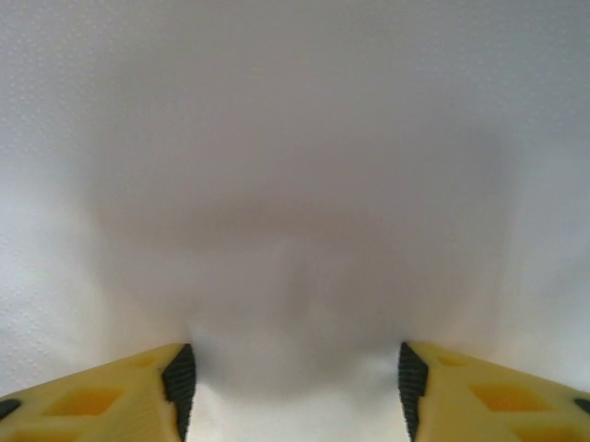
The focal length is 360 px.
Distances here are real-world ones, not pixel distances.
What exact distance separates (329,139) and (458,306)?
58mm

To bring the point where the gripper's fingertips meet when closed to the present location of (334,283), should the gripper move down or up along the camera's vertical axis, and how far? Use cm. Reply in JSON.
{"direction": "up", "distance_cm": 1.9}

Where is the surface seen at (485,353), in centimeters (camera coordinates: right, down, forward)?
(5.4, 3.6, 10.2)

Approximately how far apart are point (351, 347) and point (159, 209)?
6.7 centimetres

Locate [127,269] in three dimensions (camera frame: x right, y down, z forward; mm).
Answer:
(-49, 13, 106)

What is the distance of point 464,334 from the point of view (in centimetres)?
10.1

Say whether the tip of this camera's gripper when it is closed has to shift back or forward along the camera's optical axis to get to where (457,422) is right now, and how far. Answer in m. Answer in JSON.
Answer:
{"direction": "back", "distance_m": 0.031}

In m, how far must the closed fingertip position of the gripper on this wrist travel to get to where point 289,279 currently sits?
0.02

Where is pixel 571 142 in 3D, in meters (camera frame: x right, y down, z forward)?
(0.067, -0.020, 0.087)

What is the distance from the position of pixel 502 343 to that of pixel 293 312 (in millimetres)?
59

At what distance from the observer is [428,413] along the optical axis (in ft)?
0.25

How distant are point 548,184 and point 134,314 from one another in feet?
0.39

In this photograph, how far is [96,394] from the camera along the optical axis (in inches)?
2.82

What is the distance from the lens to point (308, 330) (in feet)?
0.34

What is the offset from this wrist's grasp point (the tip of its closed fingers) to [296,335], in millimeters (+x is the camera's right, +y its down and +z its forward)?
(0, -3, 12)

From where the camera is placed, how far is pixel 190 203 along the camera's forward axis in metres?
0.10

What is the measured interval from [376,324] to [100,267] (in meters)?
0.08

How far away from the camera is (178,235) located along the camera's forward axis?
102mm

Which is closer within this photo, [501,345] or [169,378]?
[169,378]

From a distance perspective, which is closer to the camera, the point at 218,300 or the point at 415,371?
the point at 415,371

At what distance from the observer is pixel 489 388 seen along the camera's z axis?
7.1 cm

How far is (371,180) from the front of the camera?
3.69 inches

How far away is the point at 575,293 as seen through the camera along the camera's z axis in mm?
96

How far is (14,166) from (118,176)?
1.07 inches

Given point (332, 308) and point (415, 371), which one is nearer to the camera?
point (415, 371)
